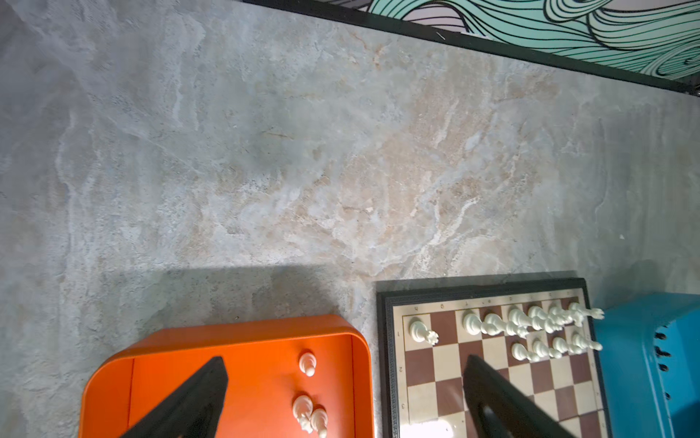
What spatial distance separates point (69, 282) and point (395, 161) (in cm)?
31.3

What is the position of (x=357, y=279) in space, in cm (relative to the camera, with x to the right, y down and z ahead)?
(1.2, 5.3, 25.7)

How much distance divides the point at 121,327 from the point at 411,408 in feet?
0.867

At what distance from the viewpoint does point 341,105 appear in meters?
0.279

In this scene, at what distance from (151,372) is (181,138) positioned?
191 mm

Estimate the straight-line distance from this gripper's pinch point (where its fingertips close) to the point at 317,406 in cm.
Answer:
17.2

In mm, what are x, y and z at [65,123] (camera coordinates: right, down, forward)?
(-239, -82, 210)

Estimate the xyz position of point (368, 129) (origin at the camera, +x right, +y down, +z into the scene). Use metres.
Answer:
(0.026, -0.103, 0.283)

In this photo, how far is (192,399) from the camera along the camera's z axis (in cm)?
7.2

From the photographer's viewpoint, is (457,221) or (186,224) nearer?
(186,224)

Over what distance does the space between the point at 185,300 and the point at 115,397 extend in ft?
0.231

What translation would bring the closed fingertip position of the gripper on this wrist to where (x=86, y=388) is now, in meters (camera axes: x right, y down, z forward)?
(-0.153, 0.039, 0.051)

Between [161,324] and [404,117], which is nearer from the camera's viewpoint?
[161,324]

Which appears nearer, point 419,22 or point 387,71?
point 387,71

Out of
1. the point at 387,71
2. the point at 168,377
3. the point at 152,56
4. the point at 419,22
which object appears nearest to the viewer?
the point at 168,377

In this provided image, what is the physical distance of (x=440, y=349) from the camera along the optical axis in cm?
25.3

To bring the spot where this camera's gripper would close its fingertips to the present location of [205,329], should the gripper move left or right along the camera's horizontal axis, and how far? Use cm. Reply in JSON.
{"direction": "left", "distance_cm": 11.6}

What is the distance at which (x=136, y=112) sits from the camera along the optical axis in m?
0.225

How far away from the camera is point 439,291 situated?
265mm

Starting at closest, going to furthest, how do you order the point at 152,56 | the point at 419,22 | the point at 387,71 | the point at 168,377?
the point at 168,377 < the point at 152,56 < the point at 387,71 < the point at 419,22

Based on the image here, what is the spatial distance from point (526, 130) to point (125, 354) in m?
0.483

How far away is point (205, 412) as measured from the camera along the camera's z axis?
79mm

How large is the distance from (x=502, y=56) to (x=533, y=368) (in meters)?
0.391

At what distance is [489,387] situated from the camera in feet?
0.254

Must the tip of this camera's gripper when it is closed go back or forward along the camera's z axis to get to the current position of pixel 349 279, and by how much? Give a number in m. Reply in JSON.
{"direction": "forward", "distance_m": 0.160}

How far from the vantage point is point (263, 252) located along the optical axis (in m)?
0.237

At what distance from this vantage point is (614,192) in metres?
0.379
